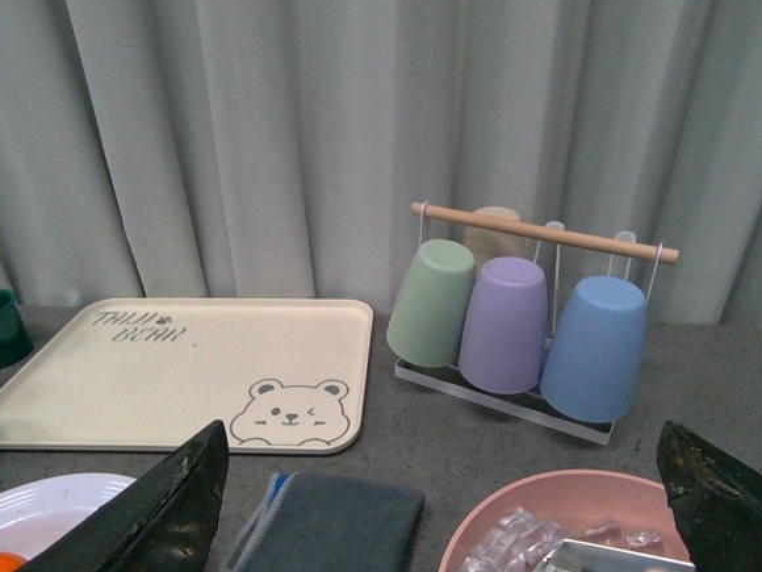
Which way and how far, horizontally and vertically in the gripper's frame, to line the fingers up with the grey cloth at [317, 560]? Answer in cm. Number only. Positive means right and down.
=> (-6.0, 26.4)
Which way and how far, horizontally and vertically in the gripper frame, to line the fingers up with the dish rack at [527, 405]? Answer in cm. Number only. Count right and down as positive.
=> (12.4, 25.7)
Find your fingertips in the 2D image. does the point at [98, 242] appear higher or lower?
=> higher
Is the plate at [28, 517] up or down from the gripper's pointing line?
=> down
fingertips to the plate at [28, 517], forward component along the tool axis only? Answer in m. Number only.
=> 0.187
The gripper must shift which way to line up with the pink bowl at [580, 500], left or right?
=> right
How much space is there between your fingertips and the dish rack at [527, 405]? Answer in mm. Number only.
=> 427
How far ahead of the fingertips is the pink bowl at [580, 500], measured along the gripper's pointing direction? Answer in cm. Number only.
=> 15.3
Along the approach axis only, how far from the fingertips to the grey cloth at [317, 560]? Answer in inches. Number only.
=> 6.2
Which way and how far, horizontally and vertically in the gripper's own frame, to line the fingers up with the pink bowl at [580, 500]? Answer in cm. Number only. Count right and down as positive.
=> (11.3, 19.8)
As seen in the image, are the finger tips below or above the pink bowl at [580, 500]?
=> above
